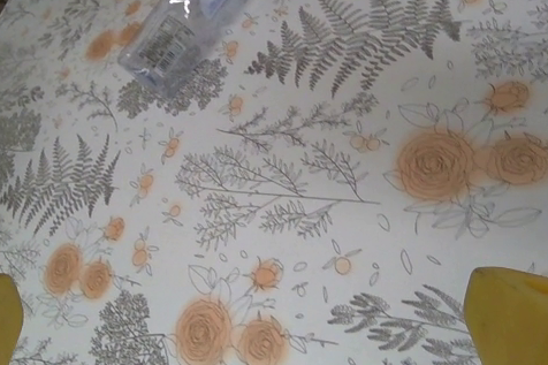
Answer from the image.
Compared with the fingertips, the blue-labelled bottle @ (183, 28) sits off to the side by 4 cm to the left.
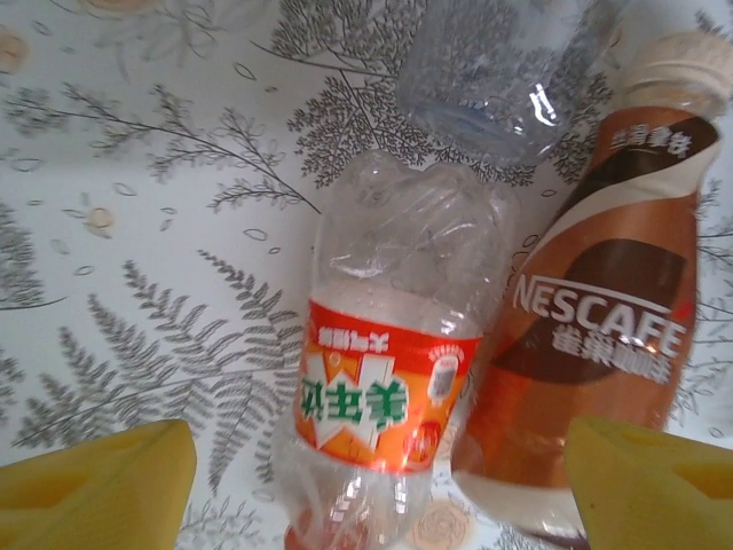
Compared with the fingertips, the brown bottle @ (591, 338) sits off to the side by 6 cm to the right.
